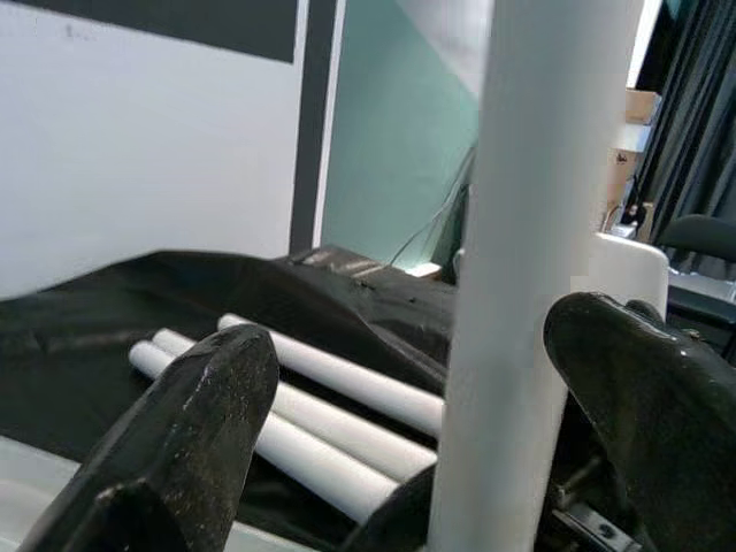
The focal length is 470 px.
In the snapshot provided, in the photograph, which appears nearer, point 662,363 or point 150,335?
point 662,363

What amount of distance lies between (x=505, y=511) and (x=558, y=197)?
8.0cm

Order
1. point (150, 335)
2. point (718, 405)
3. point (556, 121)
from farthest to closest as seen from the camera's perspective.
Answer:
point (150, 335), point (556, 121), point (718, 405)

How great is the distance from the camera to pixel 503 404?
0.361 ft

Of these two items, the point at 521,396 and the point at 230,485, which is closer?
the point at 230,485

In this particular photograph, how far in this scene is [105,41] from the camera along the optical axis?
569mm

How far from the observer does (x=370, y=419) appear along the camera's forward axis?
0.430 metres

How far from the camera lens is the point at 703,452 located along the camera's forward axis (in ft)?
0.201

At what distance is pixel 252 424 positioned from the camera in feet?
0.282

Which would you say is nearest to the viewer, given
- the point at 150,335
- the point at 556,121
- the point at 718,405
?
the point at 718,405

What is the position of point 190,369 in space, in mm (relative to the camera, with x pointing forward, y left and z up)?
(74, 29, -15)

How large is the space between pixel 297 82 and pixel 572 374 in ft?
2.885

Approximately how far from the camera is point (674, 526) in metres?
0.065

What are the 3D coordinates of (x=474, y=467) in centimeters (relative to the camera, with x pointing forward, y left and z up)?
(11.7, -2.6, -4.9)

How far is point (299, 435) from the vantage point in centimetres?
36.0

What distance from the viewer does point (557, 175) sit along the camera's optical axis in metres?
0.096

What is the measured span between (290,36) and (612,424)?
0.877 m

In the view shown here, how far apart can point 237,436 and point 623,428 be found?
0.064 meters

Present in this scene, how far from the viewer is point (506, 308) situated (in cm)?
10.5

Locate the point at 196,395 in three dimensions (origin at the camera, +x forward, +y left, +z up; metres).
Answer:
(0.068, 0.026, -0.018)

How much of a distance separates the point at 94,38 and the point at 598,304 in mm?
672

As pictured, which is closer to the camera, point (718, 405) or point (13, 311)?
point (718, 405)

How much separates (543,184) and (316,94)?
80.6cm
